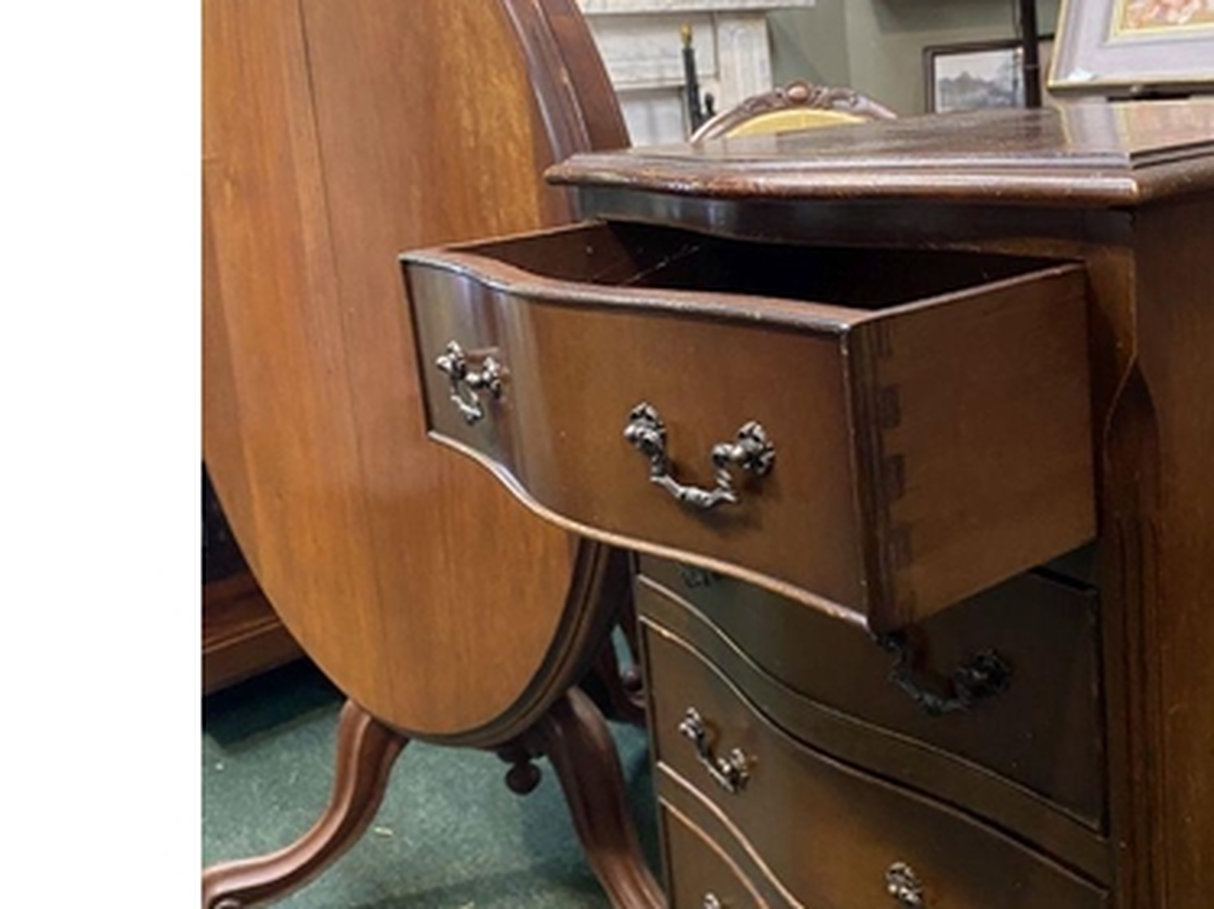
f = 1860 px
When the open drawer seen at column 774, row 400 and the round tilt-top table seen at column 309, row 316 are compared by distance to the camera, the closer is the open drawer.
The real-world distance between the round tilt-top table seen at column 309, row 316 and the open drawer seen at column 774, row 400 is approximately 99.9 cm.
